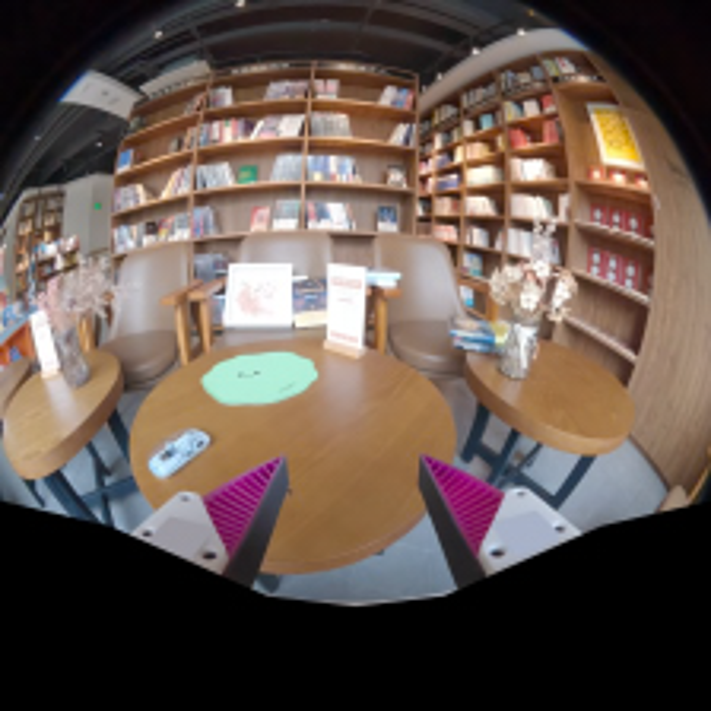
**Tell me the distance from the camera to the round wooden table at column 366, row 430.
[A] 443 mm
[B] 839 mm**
A

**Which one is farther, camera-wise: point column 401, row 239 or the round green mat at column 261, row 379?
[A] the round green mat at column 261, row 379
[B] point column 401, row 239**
B

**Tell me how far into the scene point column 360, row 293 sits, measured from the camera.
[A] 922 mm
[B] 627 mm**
B

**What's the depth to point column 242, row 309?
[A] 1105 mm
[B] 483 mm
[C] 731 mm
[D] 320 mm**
A

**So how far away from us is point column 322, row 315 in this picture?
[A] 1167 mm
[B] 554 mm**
A

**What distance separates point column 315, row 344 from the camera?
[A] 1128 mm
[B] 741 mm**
B

